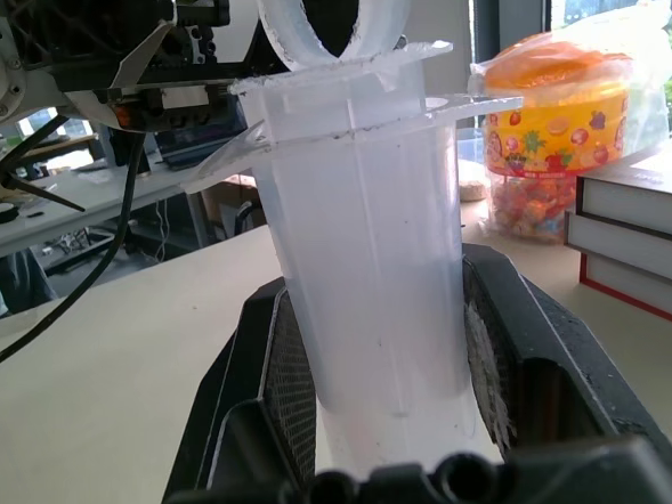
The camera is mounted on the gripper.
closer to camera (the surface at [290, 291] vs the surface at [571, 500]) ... the surface at [571, 500]
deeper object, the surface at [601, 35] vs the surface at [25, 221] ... the surface at [25, 221]
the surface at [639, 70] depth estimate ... 402 millimetres
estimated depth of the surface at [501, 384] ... 67 millimetres
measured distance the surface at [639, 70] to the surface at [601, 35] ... 46 millimetres
